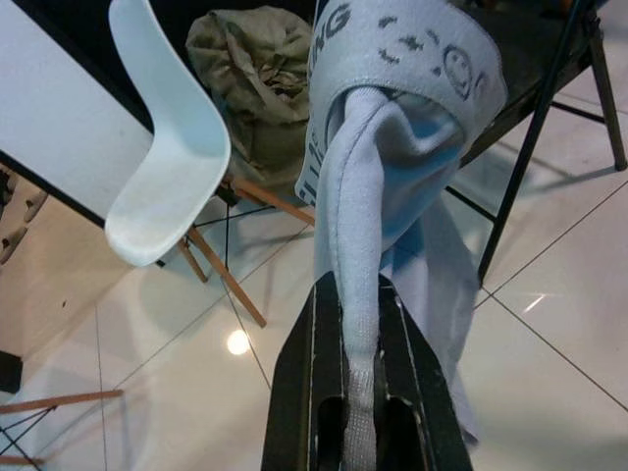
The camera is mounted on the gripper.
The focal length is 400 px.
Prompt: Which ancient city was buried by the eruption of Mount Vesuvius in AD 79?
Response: Pompeii

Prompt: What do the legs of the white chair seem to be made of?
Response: Wood, with dark metal bracing

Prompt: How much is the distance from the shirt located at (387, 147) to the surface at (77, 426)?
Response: 140.5 cm

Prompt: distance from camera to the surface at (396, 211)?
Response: 12.5 cm

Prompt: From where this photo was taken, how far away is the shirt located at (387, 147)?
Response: 10.6 cm

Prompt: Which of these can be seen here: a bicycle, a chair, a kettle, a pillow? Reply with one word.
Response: Chair

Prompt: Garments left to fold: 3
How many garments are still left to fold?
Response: 3 garments

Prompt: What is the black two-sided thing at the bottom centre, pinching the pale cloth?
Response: It looks like the gripper holding the cloth.

